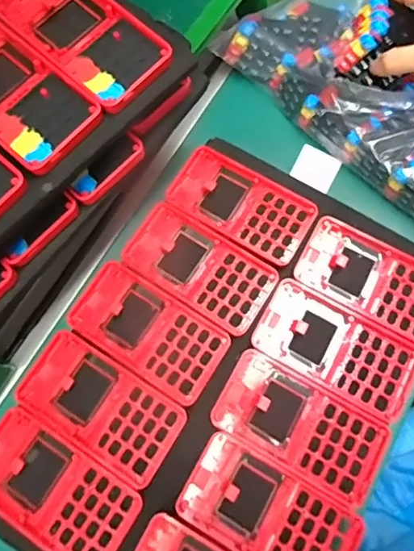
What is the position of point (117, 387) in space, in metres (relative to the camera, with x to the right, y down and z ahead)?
(-0.068, 0.084, 0.424)

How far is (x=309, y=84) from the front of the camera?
1.532 ft

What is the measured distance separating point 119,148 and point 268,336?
0.184m

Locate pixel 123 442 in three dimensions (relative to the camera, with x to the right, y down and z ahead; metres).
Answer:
(-0.061, 0.121, 0.412)

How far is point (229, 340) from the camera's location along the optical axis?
0.415m

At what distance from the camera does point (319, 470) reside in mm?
397

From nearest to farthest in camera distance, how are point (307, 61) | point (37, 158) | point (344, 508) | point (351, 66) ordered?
point (37, 158) < point (344, 508) < point (351, 66) < point (307, 61)

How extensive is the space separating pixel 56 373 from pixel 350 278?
247 mm

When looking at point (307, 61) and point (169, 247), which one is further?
point (307, 61)

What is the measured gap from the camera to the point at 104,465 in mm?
407

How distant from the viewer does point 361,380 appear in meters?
0.407

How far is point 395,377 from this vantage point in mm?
407

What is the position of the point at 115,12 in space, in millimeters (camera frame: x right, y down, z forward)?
(-65, -184, 349)

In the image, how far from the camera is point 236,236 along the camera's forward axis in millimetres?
439

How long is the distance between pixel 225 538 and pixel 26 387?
18.2cm

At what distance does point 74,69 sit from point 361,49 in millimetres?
246

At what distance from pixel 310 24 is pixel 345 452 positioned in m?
0.408

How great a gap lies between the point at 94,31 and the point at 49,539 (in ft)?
1.166

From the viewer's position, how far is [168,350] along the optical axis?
423 mm

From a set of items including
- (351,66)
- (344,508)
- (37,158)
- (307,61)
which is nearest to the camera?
(37,158)

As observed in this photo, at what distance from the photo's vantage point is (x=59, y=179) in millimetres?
335

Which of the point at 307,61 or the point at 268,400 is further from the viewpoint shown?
the point at 307,61

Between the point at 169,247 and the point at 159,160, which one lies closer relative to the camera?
the point at 169,247
